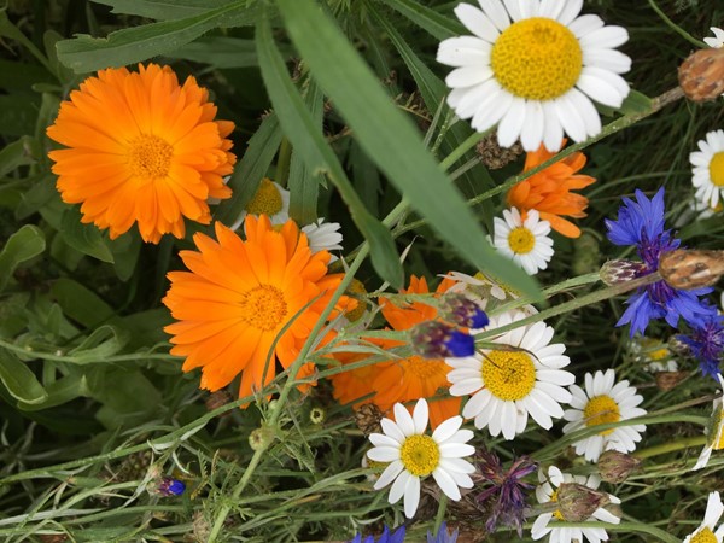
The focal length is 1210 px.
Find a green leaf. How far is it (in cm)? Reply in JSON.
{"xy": [321, 155], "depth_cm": 26.1}
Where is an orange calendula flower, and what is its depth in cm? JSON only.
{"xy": [141, 151], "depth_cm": 34.5}
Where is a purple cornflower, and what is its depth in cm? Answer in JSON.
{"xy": [649, 251], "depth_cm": 30.9}
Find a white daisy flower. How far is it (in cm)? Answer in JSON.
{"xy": [513, 378], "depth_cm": 33.0}
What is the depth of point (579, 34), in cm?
27.9
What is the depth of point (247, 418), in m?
0.389
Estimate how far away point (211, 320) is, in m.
0.335
